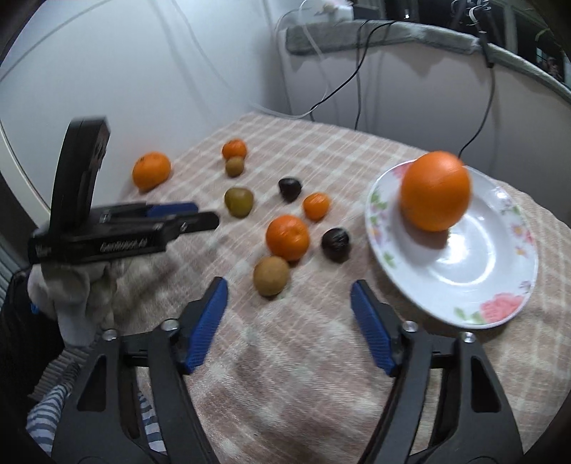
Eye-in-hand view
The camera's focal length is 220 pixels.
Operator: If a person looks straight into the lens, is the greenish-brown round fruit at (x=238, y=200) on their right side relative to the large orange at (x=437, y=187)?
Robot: Yes
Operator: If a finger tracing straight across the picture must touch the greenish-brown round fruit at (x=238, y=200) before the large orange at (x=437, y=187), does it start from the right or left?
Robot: Left
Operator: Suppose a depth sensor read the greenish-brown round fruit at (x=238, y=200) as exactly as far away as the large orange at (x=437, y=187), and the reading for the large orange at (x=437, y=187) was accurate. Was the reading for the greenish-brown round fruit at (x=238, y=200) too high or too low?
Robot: Too low
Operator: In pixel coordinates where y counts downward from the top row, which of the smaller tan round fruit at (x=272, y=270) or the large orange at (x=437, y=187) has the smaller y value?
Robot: The large orange
